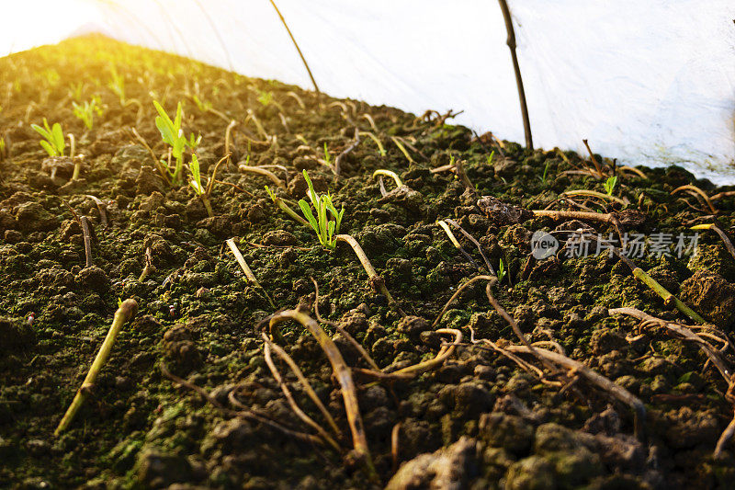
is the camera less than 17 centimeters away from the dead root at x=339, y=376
no
